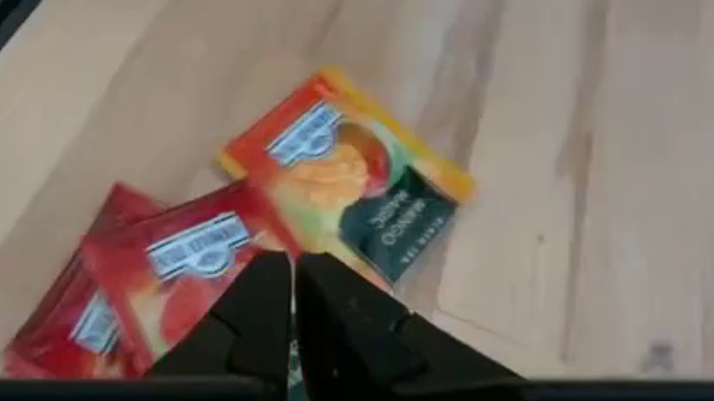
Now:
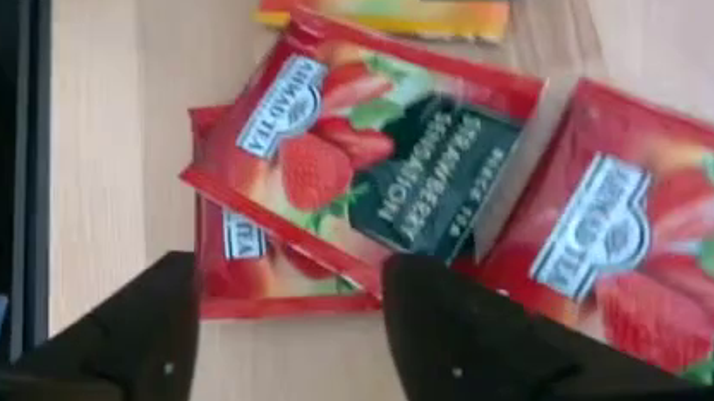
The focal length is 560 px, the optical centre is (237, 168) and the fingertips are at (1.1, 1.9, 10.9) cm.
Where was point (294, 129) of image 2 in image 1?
[199, 271]
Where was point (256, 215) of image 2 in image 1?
[126, 319]
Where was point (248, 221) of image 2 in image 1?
[112, 317]
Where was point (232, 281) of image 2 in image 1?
[60, 358]
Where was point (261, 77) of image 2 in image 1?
[196, 208]
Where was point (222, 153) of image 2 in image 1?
[130, 245]
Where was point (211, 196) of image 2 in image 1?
[99, 275]
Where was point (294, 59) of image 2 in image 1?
[232, 214]
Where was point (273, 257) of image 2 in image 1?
[112, 361]
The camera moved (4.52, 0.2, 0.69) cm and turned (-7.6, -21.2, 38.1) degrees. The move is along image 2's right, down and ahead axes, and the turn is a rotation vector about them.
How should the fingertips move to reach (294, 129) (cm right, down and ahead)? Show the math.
In image 1: (199, 271)
Lens distortion: small
Corrected for the turn = (199, 271) rotated by (7.6, 21.2, -38.1) degrees = (447, 136)
Parallax in x = 447 - 294 = 153 px
Pixels from centre = 447 - 237 = 210 px
Depth = (focal length · move right - pixels from centre · move ahead) / parallax = (560 · 4.52 - 210 · 0.69) / 153 = (2531.2 - 144.9) / 153 = 2386.3 / 153 = 15.6 cm
Right of the camera = (x - centre x) · depth / focal length = (294 - 237) · 15.6 / 560 = 1.6 cm
Down from the camera = (y - centre y) · depth / focal length = (129 - 168) · 15.6 / 560 = -1.1 cm
Offset = (right, down, depth) - fingertips = (1.6, -1.1, 15.6) - (1.1, 1.9, 10.9) = (0.5, -3.0, 4.7) cm
Between the fingers? no
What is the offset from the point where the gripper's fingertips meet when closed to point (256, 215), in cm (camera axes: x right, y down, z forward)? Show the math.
In image 1: (126, 319)
Lens distortion: small
Corrected for the turn = (126, 319) rotated by (7.6, 21.2, -38.1) degrees = (414, 217)
Parallax in x = 414 - 256 = 158 px
Pixels from centre = 414 - 237 = 177 px
Depth = (focal length · move right - pixels from centre · move ahead) / parallax = (560 · 4.52 - 177 · 0.69) / 158 = (2531.2 - 122.13) / 158 = 2409.07 / 158 = 15.2 cm
Right of the camera = (x - centre x) · depth / focal length = (256 - 237) · 15.2 / 560 = 0.5 cm
Down from the camera = (y - centre y) · depth / focal length = (215 - 168) · 15.2 / 560 = 1.3 cm
Offset = (right, down, depth) - fingertips = (0.5, 1.3, 15.2) - (1.1, 1.9, 10.9) = (-0.6, -0.6, 4.3) cm
Between the fingers? no
